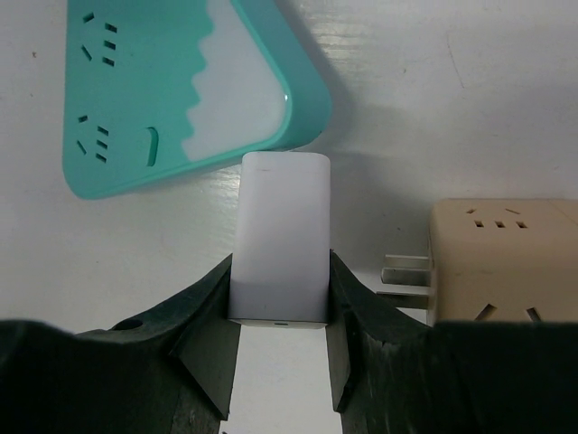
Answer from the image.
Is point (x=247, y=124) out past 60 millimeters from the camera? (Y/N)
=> Y
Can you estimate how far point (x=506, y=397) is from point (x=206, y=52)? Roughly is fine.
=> ~129 millimeters
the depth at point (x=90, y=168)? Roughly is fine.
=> ~160 millimeters
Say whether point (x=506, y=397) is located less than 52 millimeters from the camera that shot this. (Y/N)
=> Y
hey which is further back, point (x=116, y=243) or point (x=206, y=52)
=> point (x=116, y=243)
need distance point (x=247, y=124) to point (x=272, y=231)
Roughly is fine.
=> ~38 millimeters
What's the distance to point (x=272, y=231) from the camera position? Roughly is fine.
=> ~116 millimeters
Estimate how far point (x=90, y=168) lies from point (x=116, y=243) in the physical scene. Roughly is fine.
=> ~74 millimeters
